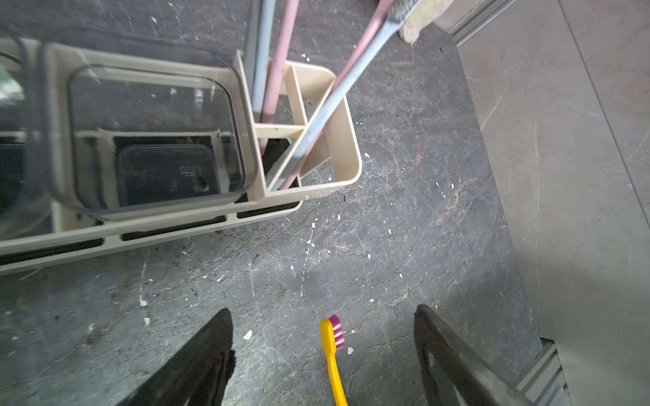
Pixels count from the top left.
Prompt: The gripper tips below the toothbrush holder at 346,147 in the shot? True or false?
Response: True.

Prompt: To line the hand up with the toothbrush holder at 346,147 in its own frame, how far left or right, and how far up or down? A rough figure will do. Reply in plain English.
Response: The sideways and vertical offset from the gripper's axis to the toothbrush holder at 346,147 is 0.02 m to the right and 0.04 m up.

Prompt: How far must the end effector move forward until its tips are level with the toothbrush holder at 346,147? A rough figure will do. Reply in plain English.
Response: Ignoring sideways offset, the toothbrush holder at 346,147 is ahead of the fingertips along the gripper's pointing direction by 0.10 m.

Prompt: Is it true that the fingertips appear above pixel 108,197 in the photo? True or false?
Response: False.

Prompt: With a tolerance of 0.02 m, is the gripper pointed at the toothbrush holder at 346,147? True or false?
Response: false

